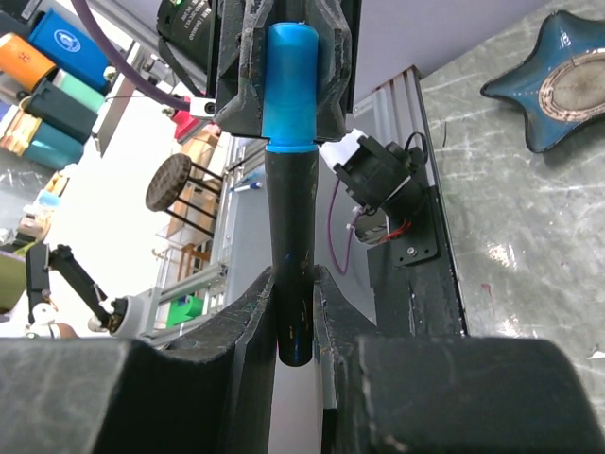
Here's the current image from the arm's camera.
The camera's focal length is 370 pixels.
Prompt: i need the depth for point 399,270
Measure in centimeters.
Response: 53.7cm

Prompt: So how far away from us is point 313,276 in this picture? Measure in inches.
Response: 4.9in

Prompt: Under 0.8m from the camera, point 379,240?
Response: Yes

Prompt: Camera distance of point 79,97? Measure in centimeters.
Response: 242.7cm

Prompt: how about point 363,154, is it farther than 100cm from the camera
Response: No

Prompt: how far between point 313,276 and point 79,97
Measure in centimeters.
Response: 288.9cm

